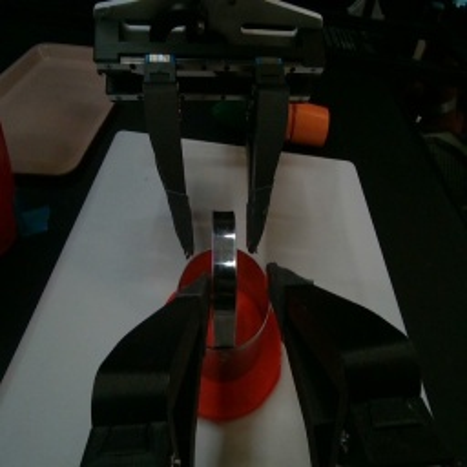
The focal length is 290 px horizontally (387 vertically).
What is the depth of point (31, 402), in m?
0.17
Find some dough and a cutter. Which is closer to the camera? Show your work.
Dough: pixel (236, 400), depth ≈ 17.7 cm
Cutter: pixel (223, 274), depth ≈ 13.2 cm
Compare the depths: 13.2 < 17.7
Closer to the camera: cutter
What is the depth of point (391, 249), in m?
0.27
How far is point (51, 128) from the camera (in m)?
0.32
